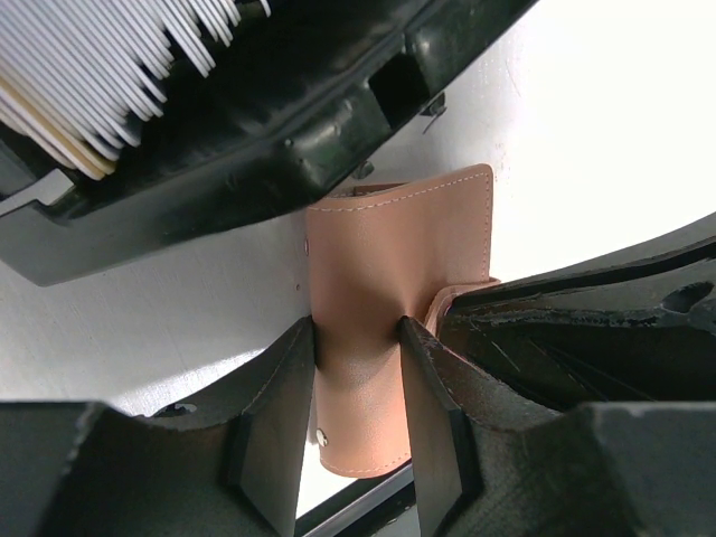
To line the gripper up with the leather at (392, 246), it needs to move 1 cm to the right.
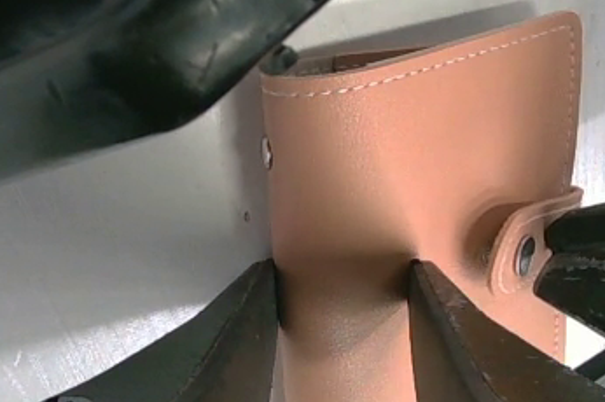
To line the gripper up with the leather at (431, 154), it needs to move 2 cm to the right.
